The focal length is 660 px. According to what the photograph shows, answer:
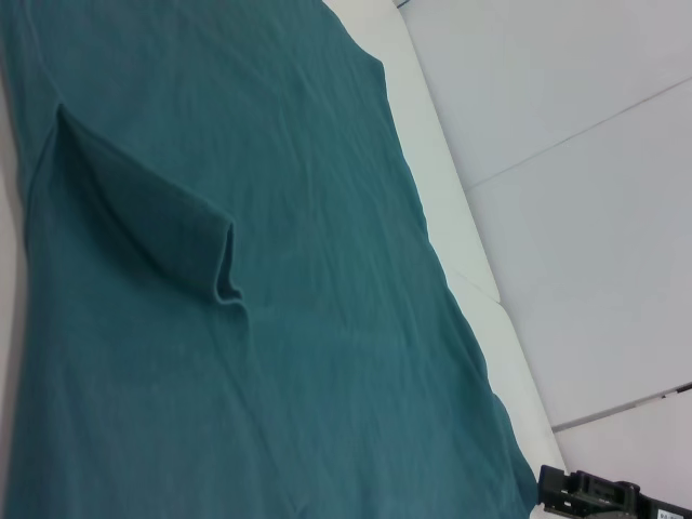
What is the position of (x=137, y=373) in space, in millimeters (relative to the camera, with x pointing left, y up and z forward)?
(79, -43, 261)

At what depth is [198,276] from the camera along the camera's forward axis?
276mm

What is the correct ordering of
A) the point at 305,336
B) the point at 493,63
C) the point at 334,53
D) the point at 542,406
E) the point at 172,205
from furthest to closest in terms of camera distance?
1. the point at 493,63
2. the point at 542,406
3. the point at 334,53
4. the point at 305,336
5. the point at 172,205

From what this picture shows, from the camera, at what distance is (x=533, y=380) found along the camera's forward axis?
88.6cm

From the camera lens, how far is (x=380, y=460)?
1.354 ft

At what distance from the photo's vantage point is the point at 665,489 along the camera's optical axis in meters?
0.771

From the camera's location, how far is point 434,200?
0.821m

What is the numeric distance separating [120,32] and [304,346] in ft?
0.665

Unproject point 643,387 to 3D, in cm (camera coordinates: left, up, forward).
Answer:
(-37.2, -15.1, 81.0)

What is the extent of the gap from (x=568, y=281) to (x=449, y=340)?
0.344m

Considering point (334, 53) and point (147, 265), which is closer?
point (147, 265)

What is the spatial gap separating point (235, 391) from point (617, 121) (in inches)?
30.90

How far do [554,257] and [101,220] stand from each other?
75.2cm

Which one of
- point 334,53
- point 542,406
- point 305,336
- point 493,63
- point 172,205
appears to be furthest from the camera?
point 493,63

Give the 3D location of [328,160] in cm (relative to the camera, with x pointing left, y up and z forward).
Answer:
(0.9, 8.7, 55.3)

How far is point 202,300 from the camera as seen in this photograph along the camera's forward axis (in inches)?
12.22

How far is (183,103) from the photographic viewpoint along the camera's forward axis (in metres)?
0.390

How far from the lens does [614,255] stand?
87.0 centimetres

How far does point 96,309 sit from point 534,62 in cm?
91.0

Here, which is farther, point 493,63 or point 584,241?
point 493,63

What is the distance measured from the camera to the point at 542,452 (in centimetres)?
76.9

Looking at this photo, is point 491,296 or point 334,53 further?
point 491,296

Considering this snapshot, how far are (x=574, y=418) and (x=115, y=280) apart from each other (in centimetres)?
72.1
